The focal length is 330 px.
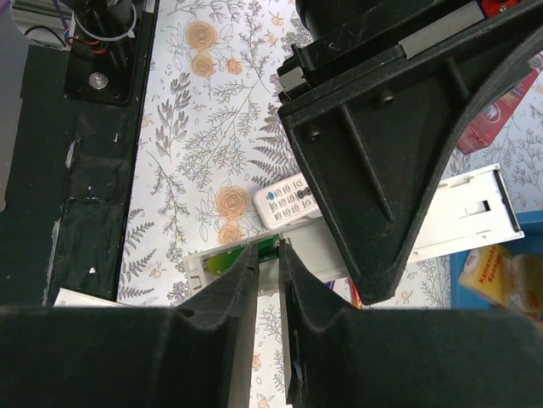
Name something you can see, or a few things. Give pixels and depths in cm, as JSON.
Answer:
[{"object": "remote", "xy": [467, 208], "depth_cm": 12.6}, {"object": "green battery", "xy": [222, 261], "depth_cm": 16.3}]

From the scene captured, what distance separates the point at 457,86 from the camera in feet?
0.378

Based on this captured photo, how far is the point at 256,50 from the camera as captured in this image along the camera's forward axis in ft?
1.418

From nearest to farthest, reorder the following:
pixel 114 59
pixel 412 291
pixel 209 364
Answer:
pixel 209 364
pixel 114 59
pixel 412 291

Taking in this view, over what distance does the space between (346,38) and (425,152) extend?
0.051 meters

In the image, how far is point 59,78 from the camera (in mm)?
372

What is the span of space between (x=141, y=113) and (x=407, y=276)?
1.279ft

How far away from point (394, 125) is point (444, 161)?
2.3cm

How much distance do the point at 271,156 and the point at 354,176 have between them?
0.290 metres

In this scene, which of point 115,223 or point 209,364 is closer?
point 209,364

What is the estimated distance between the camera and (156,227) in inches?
14.67

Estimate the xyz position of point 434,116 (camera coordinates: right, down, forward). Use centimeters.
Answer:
(6.0, -3.3, 12.2)

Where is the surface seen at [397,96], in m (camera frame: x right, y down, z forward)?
(0.047, -0.042, 0.125)

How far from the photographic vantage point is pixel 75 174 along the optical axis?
0.363 meters

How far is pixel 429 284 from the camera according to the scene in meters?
0.441

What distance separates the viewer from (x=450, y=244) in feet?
0.421

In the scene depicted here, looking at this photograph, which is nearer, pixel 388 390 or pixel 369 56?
pixel 388 390

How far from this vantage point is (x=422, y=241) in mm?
132
